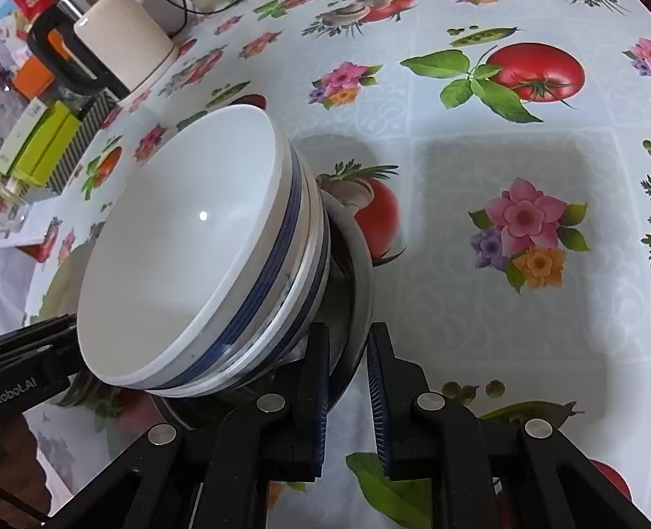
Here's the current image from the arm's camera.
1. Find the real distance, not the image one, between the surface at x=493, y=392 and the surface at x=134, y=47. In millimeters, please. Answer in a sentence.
The vector from the surface at x=493, y=392 to the surface at x=134, y=47 has a length of 607 millimeters.
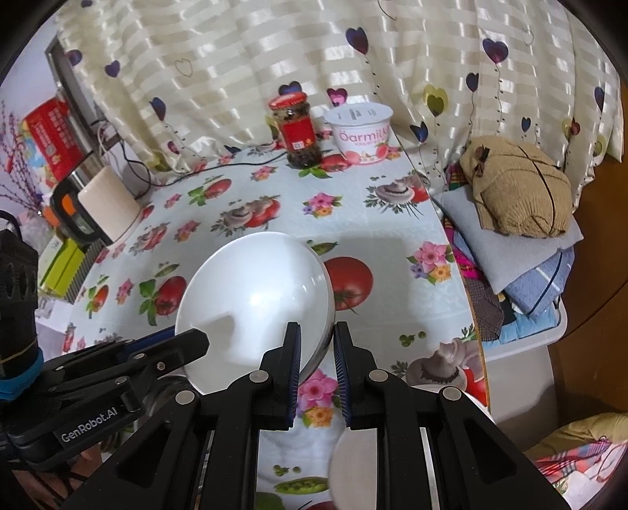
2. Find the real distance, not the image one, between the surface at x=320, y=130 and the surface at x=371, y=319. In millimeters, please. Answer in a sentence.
The vector from the surface at x=320, y=130 to the surface at x=371, y=319 has a length of 436 millimeters.
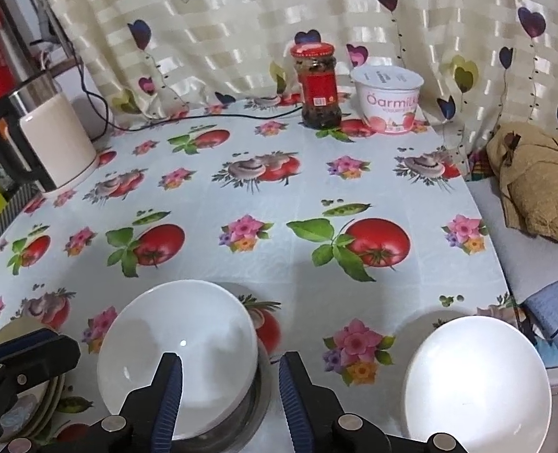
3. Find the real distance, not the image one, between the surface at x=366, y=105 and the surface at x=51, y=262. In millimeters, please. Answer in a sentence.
The vector from the surface at x=366, y=105 to the surface at x=51, y=262 has a length of 522 millimeters.
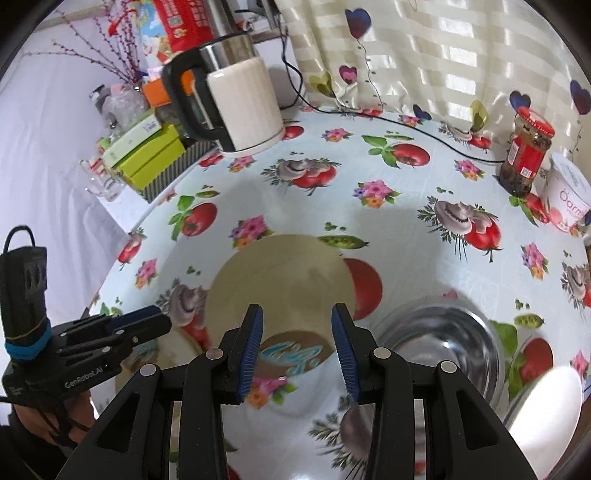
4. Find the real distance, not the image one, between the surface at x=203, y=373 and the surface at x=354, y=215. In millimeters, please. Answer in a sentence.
The vector from the surface at x=203, y=373 to the surface at x=354, y=215 has a length of 239 millimeters.
